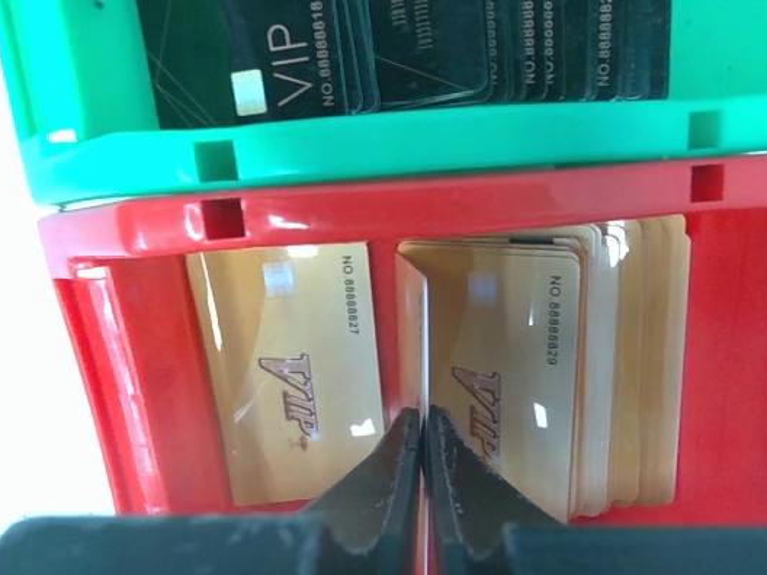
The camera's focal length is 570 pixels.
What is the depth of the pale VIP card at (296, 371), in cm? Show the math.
Actual span ~ 5.2 cm
Edges: (212, 380), (376, 363)
Span in pixels = sqrt((376 - 212)**2 + (380 - 363)**2) = 165 px
Depth = focal length * actual span / span in pixels = 570 * 5.2 / 165 = 18.0 cm
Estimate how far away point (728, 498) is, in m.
0.15
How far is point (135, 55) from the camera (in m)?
0.15
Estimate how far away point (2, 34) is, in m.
0.13
